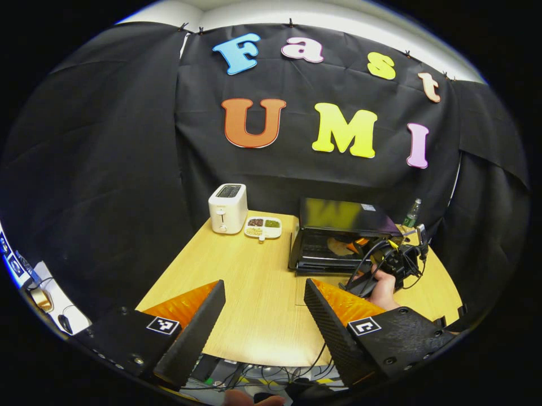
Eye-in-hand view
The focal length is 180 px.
* **the spot at <261, 126>–the spot at <316, 157> distance (centimetres):** 30.9
* **depth at the spot at <244, 89> (centimetres):** 69.9
* **distance from camera to the spot at <316, 157> (centimetres):** 82.1
* **distance the spot at <244, 148> to the spot at <244, 89> (centimetres):** 34.0
